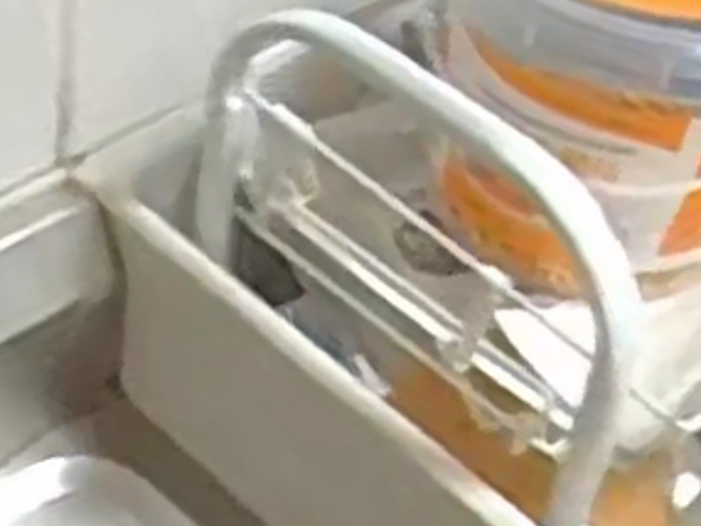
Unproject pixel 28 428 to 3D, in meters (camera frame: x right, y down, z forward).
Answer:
(-0.159, 0.082, 0.747)

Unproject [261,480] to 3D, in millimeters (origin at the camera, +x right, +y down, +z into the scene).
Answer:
(-41, 99, 701)

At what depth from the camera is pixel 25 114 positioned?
2.173ft

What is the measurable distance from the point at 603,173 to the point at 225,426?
0.672 ft

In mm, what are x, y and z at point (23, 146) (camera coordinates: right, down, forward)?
(-146, -52, 671)

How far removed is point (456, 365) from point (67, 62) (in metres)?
0.21

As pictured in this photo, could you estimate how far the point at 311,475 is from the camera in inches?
26.39

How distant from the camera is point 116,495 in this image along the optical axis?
0.70 metres

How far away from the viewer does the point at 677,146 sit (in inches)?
24.85

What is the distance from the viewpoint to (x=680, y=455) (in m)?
0.77

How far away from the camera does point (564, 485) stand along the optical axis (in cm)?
60.9

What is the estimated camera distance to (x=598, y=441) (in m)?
0.59

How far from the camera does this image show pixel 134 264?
27.56 inches

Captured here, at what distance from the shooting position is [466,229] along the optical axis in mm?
711
